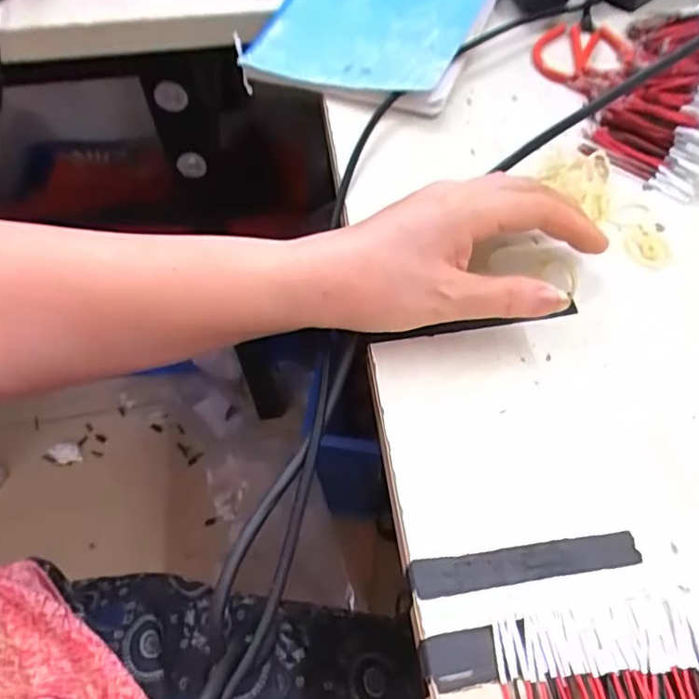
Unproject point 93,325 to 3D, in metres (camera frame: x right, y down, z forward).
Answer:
(-0.123, -0.011, 0.298)

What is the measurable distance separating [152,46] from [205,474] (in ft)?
2.25

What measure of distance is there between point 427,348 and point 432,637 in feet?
0.47

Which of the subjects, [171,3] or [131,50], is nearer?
[131,50]

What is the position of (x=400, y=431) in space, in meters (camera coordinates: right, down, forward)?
(0.025, 0.040, 0.288)

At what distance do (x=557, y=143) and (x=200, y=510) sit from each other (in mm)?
831

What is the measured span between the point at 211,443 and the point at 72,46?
0.70 m

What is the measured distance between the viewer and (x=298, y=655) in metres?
0.36

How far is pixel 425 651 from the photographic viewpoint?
231mm

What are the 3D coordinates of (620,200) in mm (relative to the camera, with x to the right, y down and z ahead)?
(171, -94, 372)

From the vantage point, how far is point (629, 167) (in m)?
0.39

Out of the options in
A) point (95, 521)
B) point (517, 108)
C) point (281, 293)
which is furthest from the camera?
point (95, 521)

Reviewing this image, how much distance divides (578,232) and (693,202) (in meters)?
0.13

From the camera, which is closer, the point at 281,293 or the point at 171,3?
the point at 281,293

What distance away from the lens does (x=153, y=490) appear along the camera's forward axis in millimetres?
1028

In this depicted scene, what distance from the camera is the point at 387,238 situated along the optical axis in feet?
0.93

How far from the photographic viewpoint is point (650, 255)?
13.65 inches

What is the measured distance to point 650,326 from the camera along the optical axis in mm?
319

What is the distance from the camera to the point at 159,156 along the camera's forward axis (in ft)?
3.90

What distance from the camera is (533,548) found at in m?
0.25

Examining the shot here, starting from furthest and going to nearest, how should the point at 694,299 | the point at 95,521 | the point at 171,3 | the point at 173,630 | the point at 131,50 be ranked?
the point at 95,521
the point at 171,3
the point at 131,50
the point at 173,630
the point at 694,299

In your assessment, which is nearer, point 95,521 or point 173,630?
point 173,630

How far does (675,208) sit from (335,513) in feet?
2.13
